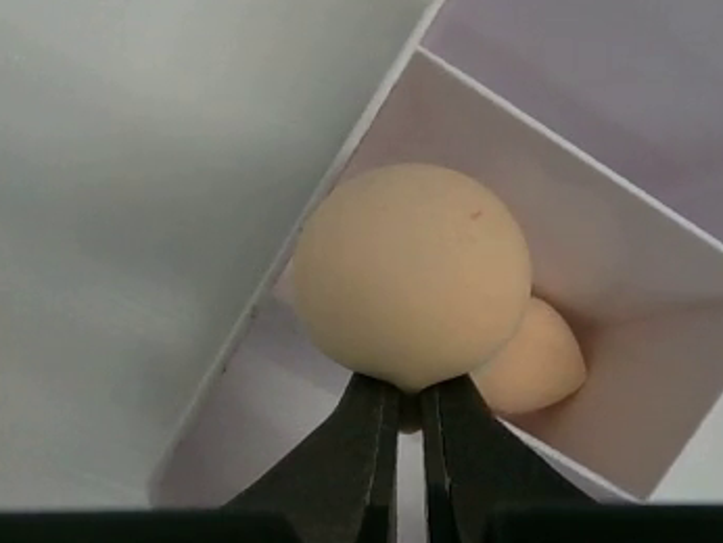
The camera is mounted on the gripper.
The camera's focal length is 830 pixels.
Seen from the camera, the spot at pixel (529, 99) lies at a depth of twenty-five centimetres.
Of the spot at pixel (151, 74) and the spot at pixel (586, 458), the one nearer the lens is the spot at pixel (586, 458).
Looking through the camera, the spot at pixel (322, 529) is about seven centimetres away.
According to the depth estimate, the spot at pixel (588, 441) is twenty-one centimetres from the camera.
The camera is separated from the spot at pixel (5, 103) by twenty-five centimetres.
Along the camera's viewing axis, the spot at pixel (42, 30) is twenty-five centimetres out.
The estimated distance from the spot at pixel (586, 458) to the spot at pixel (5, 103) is twenty centimetres.
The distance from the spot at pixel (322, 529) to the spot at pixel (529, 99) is twenty centimetres.
